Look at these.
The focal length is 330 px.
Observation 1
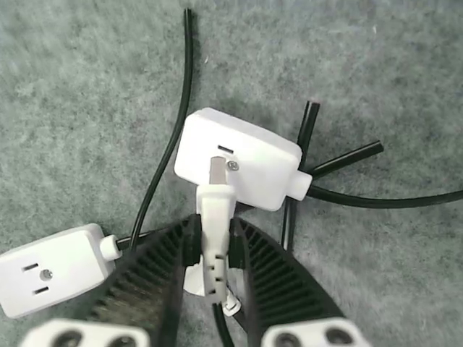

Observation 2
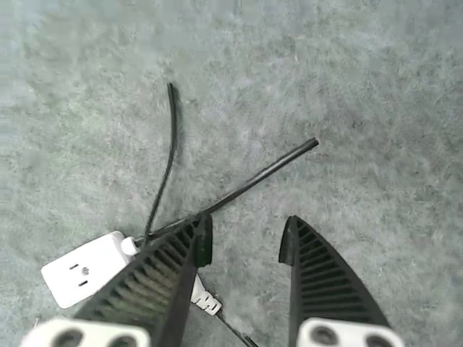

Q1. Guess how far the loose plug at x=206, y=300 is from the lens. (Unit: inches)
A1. ~8.4 inches.

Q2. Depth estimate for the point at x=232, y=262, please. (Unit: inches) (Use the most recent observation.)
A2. ~8.3 inches.

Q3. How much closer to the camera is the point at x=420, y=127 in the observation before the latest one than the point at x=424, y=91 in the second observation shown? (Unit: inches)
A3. 1.7 inches.

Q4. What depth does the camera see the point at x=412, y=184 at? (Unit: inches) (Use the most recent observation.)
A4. ~7.6 inches.

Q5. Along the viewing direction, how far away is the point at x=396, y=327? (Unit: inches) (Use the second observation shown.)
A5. ~7.9 inches.

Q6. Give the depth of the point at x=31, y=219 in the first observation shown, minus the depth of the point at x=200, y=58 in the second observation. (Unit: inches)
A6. -1.5 inches.

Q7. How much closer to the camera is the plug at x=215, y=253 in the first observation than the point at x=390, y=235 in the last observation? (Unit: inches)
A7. 3.1 inches.

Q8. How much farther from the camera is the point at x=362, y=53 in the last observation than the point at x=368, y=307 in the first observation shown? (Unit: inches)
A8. 1.2 inches.

